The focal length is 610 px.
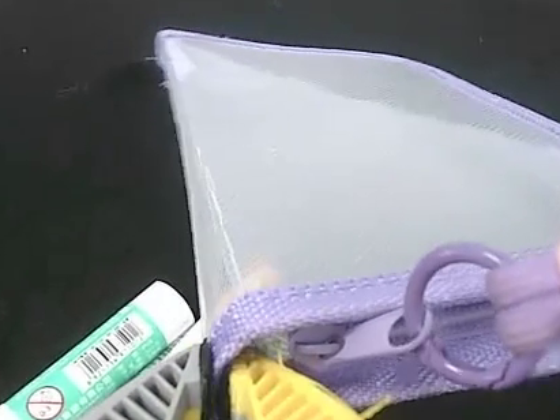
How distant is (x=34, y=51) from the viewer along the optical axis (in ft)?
1.19

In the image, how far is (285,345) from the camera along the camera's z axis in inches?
5.15

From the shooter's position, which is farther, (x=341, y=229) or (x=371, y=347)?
(x=341, y=229)

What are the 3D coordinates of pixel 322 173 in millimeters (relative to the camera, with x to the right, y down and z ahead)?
(16, -14, 241)

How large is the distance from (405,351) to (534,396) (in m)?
0.10

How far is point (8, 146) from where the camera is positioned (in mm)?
305

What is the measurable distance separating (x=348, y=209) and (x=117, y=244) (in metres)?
0.10

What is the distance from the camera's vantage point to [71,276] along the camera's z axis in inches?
9.70

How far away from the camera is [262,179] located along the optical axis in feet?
0.79

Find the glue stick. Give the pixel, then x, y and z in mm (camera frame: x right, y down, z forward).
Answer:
(70, 390), at (-67, 58, 194)

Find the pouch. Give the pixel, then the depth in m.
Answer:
(368,158), 0.248 m

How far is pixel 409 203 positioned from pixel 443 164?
3.1 centimetres

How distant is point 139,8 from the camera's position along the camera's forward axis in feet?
1.27

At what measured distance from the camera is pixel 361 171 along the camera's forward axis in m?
0.24

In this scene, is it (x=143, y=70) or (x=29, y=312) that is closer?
(x=29, y=312)

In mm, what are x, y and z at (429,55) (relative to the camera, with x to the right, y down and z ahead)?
(81, -83, 339)

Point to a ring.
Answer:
[453,333]

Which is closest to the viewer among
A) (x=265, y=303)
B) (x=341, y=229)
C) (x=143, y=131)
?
(x=265, y=303)

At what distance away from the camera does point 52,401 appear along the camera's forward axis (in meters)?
0.19

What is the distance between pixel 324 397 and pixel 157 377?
3.1cm
